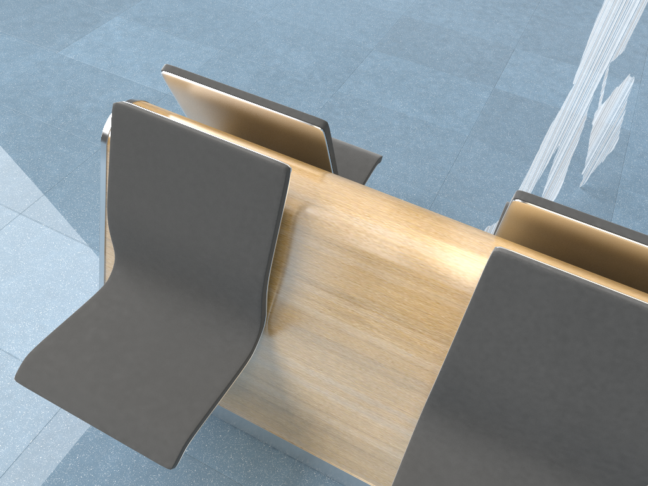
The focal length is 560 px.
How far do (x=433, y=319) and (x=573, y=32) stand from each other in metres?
3.05

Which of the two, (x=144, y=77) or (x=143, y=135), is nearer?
(x=143, y=135)

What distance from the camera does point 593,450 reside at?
1222mm

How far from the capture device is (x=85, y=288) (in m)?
2.08

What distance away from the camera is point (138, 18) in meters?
3.38

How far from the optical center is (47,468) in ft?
5.44

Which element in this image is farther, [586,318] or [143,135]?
[143,135]

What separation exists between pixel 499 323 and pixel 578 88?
1120mm

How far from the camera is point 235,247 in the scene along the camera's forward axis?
54.7 inches

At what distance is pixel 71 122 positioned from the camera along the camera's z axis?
270 centimetres

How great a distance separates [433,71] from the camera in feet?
10.5

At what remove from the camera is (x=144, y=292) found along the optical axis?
5.30 feet

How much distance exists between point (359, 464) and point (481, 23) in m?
3.00

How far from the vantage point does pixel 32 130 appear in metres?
2.65

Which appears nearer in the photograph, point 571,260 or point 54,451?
point 571,260

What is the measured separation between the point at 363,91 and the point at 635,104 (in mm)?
1510

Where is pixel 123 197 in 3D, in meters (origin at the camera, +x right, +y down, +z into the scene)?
(-0.53, -0.12, 1.48)

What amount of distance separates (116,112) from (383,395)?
0.99 meters

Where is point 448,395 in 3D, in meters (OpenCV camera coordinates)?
(0.30, 0.36, 1.33)

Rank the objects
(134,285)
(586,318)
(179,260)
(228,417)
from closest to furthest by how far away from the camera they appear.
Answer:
(586,318), (179,260), (134,285), (228,417)

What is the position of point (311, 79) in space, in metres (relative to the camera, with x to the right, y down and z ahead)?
(-0.07, -0.89, 3.07)

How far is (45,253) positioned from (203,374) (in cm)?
109

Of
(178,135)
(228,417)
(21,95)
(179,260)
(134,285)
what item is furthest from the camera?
(21,95)
